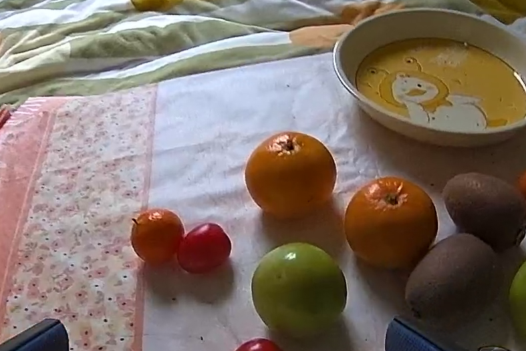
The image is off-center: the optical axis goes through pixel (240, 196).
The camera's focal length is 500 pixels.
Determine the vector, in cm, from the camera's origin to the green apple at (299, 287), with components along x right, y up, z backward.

(3.8, -4.0, -25.7)

